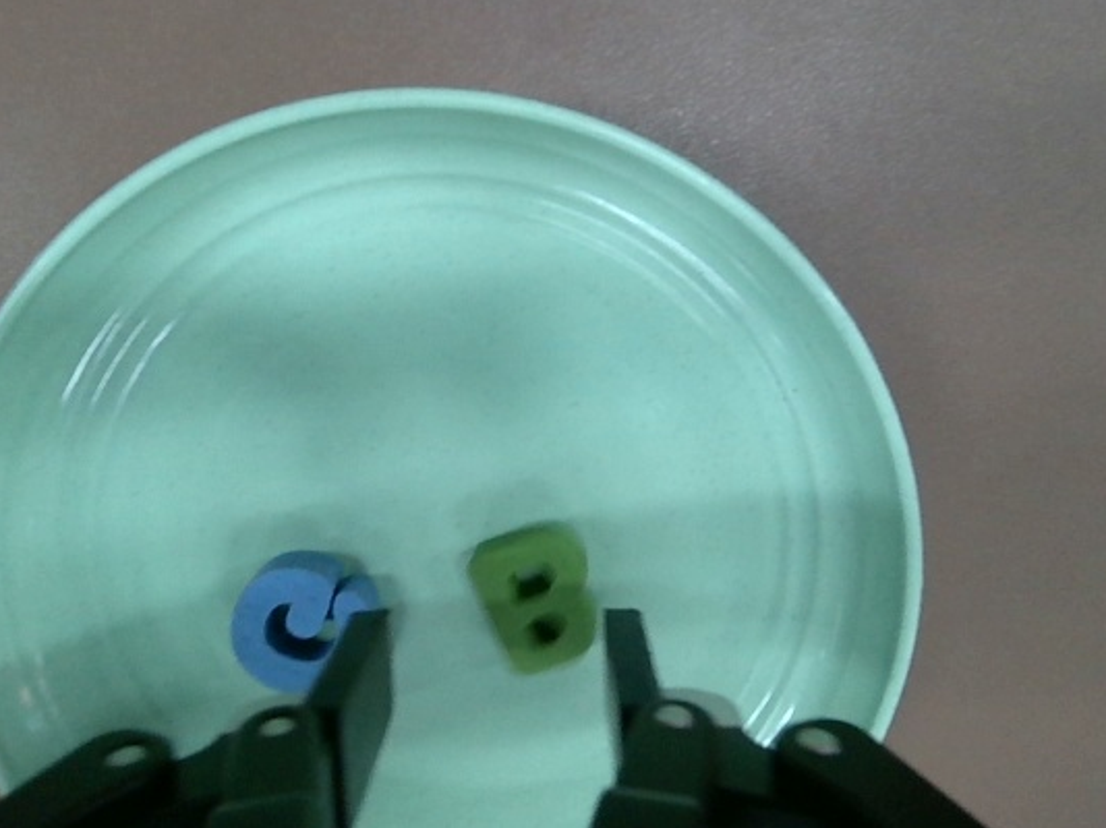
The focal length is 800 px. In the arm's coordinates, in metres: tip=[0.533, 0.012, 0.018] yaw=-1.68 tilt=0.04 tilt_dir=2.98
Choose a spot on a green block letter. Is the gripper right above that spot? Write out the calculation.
Green block letter: pixel (535, 599)
Spot straight below the gripper: (497, 623)
Offset right in the image ≈ 0.009 m
Offset up in the image ≈ 0.005 m
Image right, in the arm's axes = (cos(yaw), sin(yaw)) = (cos(-1.68), sin(-1.68)) = (-0.109, -0.994)
Image up, in the arm's axes = (-sin(yaw), cos(yaw)) = (0.994, -0.109)
Move = offset right × image right + offset up × image up = 0.009 × (-0.109, -0.994) + 0.005 × (0.994, -0.109) = (0.004, -0.009) m
New position = tip + move = (0.533, 0.012) + (0.004, -0.009) = (0.537, 0.003) m
Distance to move = √(0.004² + (-0.009)²) = 0.010 m
Lined up (within 0.02 m)? 0.010 < 0.02, so yes
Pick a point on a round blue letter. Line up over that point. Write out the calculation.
Round blue letter: pixel (301, 619)
Spot straight below the gripper: (497, 623)
Offset right in the image ≈ -0.044 m
Offset up in the image ≈ -0.001 m
Image right, in the arm's axes = (cos(yaw), sin(yaw)) = (cos(-1.68), sin(-1.68)) = (-0.109, -0.994)
Image up, in the arm's axes = (-sin(yaw), cos(yaw)) = (0.994, -0.109)
Move = offset right × image right + offset up × image up = -0.044 × (-0.109, -0.994) + (-0.001) × (0.994, -0.109) = (0.004, 0.044) m
New position = tip + move = (0.533, 0.012) + (0.004, 0.044) = (0.537, 0.056) m
Distance to move = √(0.004² + 0.044²) = 0.044 m
Already lined up (within 0.02 m)? 0.044 ≥ 0.02, so no
